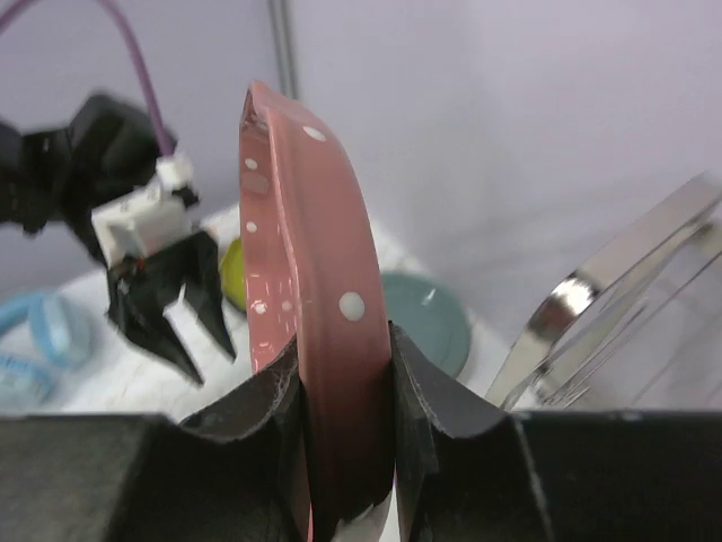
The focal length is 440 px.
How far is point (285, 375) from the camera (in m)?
0.098
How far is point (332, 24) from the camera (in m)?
0.653
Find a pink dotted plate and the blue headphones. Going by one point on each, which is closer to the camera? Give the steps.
Pink dotted plate: at (309, 253), depth ≈ 10.6 cm
Blue headphones: at (59, 322), depth ≈ 63.9 cm
Compare the depths: 10.6 < 63.9
Closer to the camera: pink dotted plate
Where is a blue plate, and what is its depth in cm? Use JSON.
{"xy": [420, 305], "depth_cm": 71.7}
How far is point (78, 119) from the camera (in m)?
0.342
